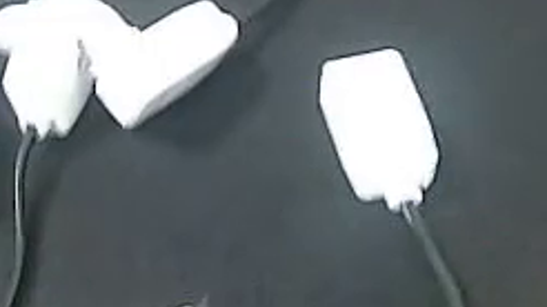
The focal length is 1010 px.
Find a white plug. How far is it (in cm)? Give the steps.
Pixel: (374, 110)
Edges: (335, 144), (426, 114)
Span in the image = √((426 − 335)² + (144 − 114)²) = 96 px
True span ≈ 3.2 cm
Distance from the camera = focal length × true span ÷ span in the image = 1010 × 3.2 ÷ 96 = 33.7 cm
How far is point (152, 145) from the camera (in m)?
0.34
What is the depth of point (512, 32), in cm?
36.7
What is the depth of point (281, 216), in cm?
32.5
